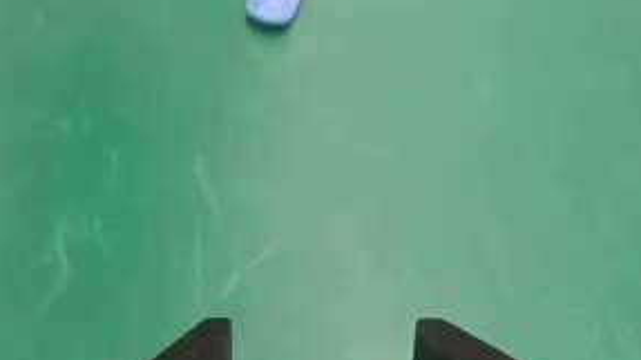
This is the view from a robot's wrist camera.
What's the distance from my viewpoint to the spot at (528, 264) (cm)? 22.7
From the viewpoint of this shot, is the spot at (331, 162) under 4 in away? no
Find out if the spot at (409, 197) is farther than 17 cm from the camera yes
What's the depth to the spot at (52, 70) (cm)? 25.4
